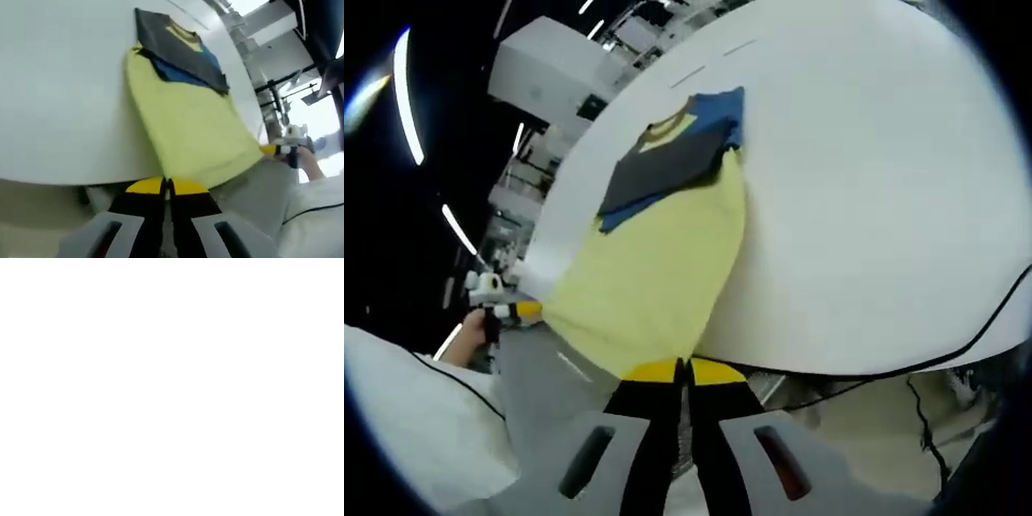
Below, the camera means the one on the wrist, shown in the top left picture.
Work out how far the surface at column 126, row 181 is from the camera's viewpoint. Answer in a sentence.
Measured from the camera, the surface at column 126, row 181 is 16.8 centimeters away.

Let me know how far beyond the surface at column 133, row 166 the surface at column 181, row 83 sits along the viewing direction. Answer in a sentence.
The surface at column 181, row 83 sits deeper in the scene than the surface at column 133, row 166, by 11.2 centimeters.

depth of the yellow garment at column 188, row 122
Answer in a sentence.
The range from the camera to the yellow garment at column 188, row 122 is 26.2 centimeters.

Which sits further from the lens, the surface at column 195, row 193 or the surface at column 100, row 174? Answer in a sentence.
Of the surface at column 100, row 174 and the surface at column 195, row 193, the one sitting further away is the surface at column 100, row 174.

